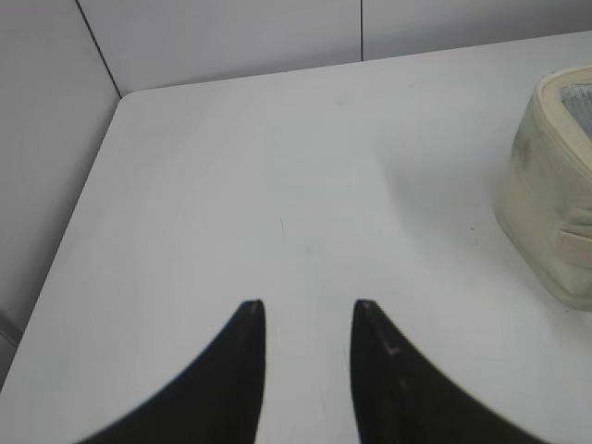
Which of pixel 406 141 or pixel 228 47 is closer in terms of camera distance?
pixel 406 141

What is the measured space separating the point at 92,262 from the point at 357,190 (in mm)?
300

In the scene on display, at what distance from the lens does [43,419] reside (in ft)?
1.243

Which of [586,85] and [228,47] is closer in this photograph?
[586,85]

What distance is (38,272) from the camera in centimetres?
51.5

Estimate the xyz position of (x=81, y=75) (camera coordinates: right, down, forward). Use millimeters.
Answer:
(-309, -190, 661)

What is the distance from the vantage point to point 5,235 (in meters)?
0.473

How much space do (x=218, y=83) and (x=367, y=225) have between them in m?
0.374

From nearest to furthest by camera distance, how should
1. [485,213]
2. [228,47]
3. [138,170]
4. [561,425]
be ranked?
1. [561,425]
2. [485,213]
3. [138,170]
4. [228,47]

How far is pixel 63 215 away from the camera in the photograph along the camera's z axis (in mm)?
573

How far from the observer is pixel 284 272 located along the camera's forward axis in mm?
451

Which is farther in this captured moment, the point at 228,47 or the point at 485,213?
the point at 228,47

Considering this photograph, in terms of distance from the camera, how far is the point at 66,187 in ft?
1.927

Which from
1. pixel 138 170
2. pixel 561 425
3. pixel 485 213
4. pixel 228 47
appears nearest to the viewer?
pixel 561 425

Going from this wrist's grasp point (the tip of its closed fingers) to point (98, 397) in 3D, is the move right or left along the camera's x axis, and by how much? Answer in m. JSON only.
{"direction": "left", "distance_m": 0.169}

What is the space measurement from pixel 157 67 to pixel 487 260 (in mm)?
583

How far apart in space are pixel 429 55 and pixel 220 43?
0.325 m

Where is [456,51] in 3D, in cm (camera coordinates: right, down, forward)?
(24.2, -23.5, 69.2)

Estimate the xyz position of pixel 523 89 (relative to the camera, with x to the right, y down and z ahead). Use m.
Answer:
(0.299, -0.156, 0.606)

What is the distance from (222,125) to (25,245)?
0.284 m

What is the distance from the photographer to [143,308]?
0.444 metres

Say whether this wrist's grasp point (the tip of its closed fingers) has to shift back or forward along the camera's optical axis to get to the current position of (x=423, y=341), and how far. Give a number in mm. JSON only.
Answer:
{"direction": "forward", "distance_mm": 263}

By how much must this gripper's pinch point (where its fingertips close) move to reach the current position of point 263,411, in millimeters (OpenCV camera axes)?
(-29, 124, 238)

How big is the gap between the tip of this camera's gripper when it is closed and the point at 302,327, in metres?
0.295

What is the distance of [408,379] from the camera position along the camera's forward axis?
0.263 feet

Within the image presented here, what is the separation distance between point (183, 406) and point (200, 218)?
456mm

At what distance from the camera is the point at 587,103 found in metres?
0.351
